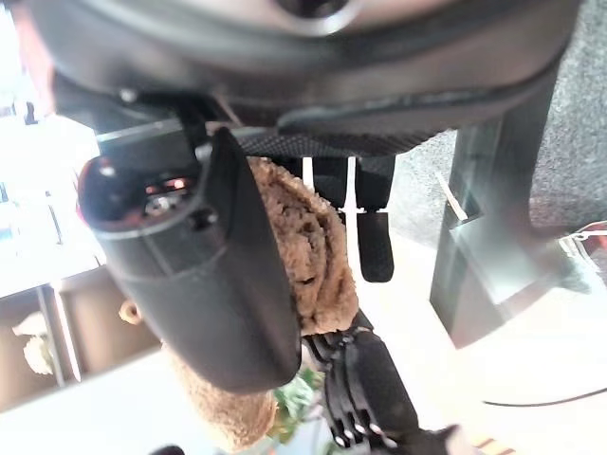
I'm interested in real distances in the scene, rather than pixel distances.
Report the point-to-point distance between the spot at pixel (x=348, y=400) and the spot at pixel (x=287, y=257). 9.7 centimetres.
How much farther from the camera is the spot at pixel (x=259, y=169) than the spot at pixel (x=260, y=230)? 2.3 centimetres.
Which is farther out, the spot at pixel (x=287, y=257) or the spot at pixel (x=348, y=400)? The spot at pixel (x=348, y=400).
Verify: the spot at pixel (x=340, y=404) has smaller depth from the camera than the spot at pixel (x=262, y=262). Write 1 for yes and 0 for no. 0
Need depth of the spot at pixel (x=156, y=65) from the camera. 4.7 centimetres.
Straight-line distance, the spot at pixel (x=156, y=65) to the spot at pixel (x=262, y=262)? 4.5 centimetres.
